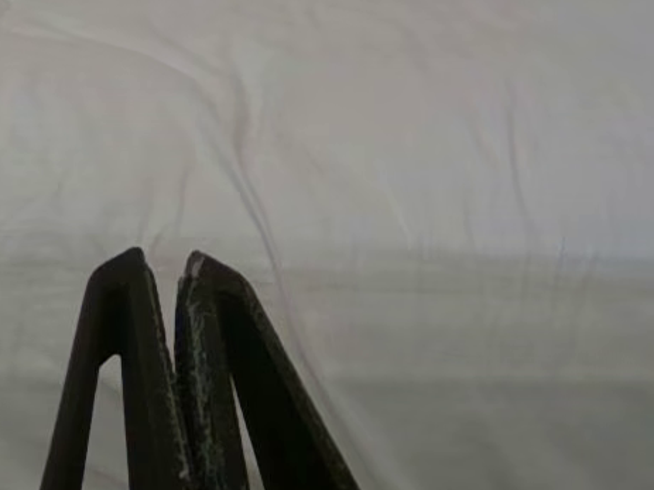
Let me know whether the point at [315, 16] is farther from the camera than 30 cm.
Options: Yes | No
Yes
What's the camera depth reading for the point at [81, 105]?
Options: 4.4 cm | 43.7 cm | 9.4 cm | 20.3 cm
43.7 cm
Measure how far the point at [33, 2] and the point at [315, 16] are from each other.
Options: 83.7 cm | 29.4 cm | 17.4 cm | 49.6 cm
17.4 cm
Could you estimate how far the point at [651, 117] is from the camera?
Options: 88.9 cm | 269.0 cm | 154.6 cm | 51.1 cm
51.1 cm
